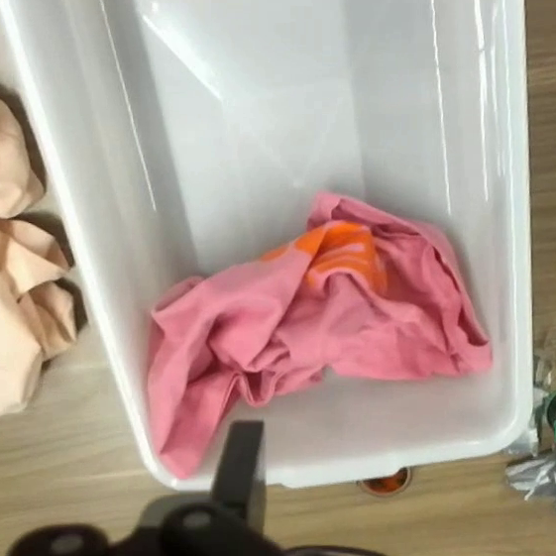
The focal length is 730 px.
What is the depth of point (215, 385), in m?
0.52
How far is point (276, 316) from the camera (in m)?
0.48
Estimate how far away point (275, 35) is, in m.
0.47
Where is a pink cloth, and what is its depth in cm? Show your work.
Pixel: (350, 302)
Edge pixels: (149, 373), (456, 263)
Size in pixels = √((456 − 149)² + (373 − 263)²) = 326 px
True size ≈ 22.9 cm
Distance = focal length × true size ÷ size in pixels = 730 × 22.9 ÷ 326 = 51.3 cm
